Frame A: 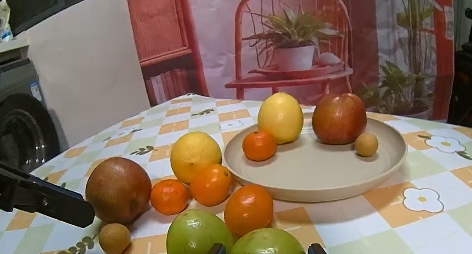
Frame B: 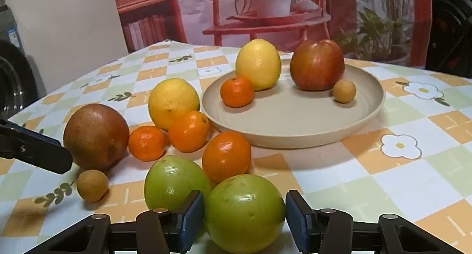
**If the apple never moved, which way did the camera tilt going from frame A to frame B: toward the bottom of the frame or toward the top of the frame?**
toward the bottom of the frame

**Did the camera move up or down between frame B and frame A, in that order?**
up

